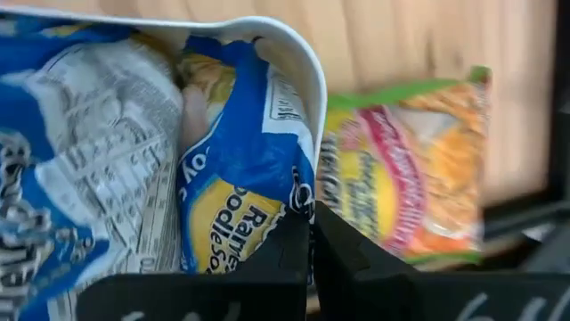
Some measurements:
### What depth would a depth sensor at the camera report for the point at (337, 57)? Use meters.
0.186 m.

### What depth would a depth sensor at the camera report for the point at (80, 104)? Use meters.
0.116 m.

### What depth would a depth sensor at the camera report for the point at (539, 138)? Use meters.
0.225 m.

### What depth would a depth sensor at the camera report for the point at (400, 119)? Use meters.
0.173 m.

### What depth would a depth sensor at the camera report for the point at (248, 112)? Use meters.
0.106 m.

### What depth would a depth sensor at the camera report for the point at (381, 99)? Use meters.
0.175 m.

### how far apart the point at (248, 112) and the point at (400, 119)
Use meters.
0.107 m.

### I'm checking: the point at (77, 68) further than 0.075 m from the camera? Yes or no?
Yes.

